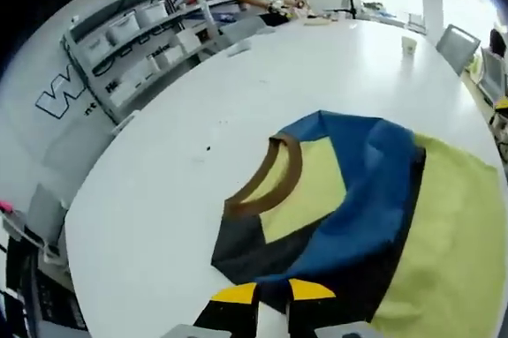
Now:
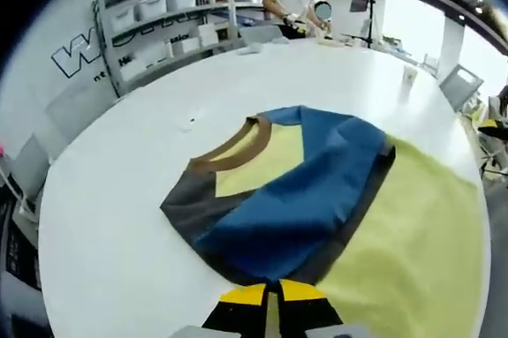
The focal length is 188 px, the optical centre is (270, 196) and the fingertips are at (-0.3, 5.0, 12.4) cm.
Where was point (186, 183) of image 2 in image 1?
[230, 231]
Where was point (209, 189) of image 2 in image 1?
[257, 235]
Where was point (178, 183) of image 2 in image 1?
[221, 232]
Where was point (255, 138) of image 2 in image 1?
[288, 164]
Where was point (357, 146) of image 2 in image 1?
[394, 158]
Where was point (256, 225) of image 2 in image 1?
[316, 269]
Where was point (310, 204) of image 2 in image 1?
[361, 236]
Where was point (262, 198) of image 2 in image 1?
[318, 242]
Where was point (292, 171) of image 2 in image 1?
[341, 206]
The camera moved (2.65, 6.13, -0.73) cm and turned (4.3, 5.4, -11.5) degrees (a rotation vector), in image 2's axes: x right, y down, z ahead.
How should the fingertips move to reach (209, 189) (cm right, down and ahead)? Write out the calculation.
Same point in image 1: (257, 235)
Lens distortion: small
With the camera's turn undone = (257, 235) rotated by (-4.3, -5.4, 11.5) degrees = (229, 245)
Disparity in y = 245 - 189 = 56 px
Pixels from centre = 245 - 196 = 49 px
Depth = (focal length * move down - pixels from centre * move ahead) / disparity = (188 * 6.13 - 49 * (-0.73)) / 56 = (1152.44 - (-35.77)) / 56 = 1188.21 / 56 = 21.2 cm
Right of the camera ~ -7.1 cm
Down from the camera ~ -0.9 cm
From the fingertips = (right, down, depth) - fingertips = (-7.1, -0.9, 21.2) - (-0.3, 5.0, 12.4) = (-6.8, -5.9, 8.8) cm
Is that point where the fingertips would close? no
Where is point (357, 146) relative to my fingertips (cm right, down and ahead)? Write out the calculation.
Same point in image 1: (394, 158)
Lens distortion: large, but it mostly cancels out here
With the camera's turn undone = (394, 158) rotated by (-4.3, -5.4, 11.5) degrees = (373, 196)
Disparity in y = 196 - 146 = 50 px
Pixels from centre = 196 - 196 = 0 px
Depth = (focal length * move down - pixels from centre * move ahead) / disparity = (188 * 6.13 - 0 * (-0.73)) / 50 = (1152.44 - 0) / 50 = 1152.44 / 50 = 23.0 cm
Right of the camera ~ 11.9 cm
Down from the camera ~ -6.9 cm
From the fingertips = (right, down, depth) - fingertips = (11.9, -6.9, 23.0) - (-0.3, 5.0, 12.4) = (12.2, -11.9, 10.6) cm
Is that point where the fingertips would close? no
